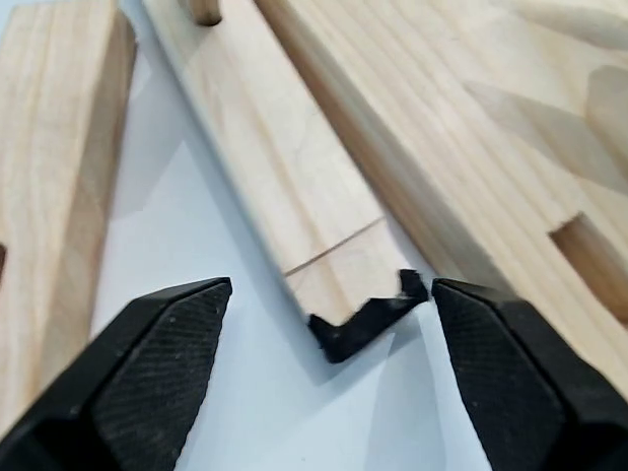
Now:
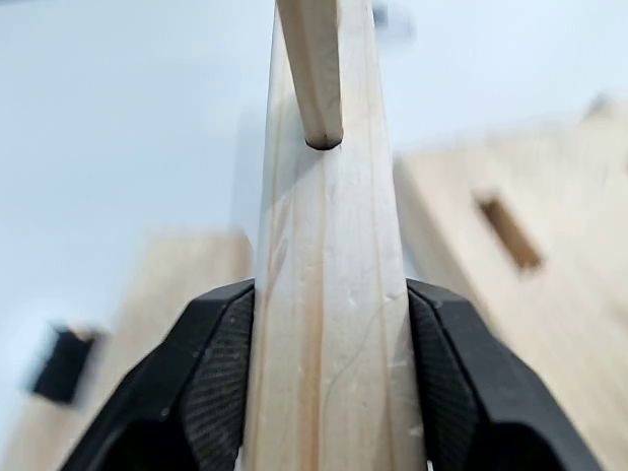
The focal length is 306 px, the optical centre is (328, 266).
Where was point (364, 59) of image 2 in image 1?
out of view
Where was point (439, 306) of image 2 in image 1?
on the gripper
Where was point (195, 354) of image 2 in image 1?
on the gripper
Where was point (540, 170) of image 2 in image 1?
out of view
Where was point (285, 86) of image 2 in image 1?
out of view
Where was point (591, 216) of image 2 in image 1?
out of view
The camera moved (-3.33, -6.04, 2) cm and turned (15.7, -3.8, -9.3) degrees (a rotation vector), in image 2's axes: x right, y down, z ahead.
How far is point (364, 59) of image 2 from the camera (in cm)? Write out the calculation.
Match in image 1: out of view, so can't triangulate
Depth: about 11.4 cm
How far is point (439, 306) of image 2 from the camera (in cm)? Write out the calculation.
Match in image 1: it moves with the camera, so can't triangulate
Depth: about 7.0 cm
